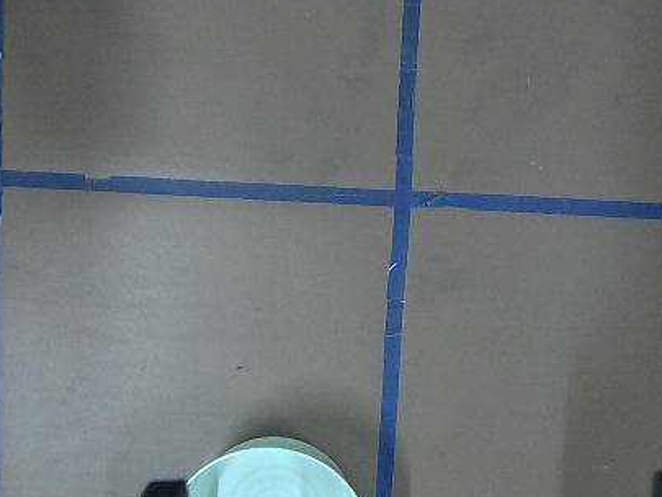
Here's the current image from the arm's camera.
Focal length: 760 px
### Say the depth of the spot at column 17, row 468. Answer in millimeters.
It's 490mm away.

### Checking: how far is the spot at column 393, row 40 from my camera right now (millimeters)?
The camera is 443mm from the spot at column 393, row 40.

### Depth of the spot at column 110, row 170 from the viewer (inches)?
It's about 18in away.

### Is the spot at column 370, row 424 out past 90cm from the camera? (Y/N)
N

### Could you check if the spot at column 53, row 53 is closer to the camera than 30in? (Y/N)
Y

